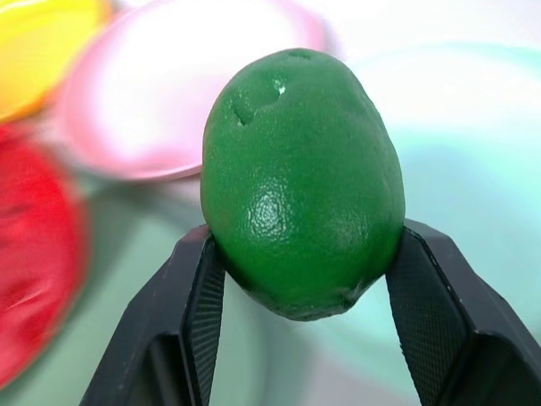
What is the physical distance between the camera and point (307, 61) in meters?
0.088

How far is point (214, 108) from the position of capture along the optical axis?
94 mm

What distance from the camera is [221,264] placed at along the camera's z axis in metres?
0.087

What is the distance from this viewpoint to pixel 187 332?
0.201 feet

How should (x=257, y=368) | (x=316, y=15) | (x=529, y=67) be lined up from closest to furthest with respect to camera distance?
1. (x=257, y=368)
2. (x=529, y=67)
3. (x=316, y=15)

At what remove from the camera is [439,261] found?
71 millimetres

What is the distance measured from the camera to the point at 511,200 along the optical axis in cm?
17.6

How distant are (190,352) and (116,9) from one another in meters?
0.382

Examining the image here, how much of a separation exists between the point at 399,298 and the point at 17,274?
18.7 centimetres

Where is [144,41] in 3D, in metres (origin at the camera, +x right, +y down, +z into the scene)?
(-0.109, -0.140, 0.304)

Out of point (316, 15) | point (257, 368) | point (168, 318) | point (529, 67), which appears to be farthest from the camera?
point (316, 15)

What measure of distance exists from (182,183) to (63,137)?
3.81 inches

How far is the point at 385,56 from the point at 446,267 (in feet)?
0.680

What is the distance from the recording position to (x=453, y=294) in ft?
0.211

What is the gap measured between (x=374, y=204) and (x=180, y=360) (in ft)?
0.163

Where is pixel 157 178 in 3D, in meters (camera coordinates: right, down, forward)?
(-0.070, -0.015, 0.217)

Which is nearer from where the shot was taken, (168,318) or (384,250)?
(168,318)

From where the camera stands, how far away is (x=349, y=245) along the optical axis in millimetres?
74

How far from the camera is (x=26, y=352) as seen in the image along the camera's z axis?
0.559 feet

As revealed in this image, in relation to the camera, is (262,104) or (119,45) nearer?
(262,104)

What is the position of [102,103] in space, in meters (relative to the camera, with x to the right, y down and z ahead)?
(-0.131, -0.077, 0.272)

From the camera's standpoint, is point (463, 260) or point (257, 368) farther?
point (257, 368)
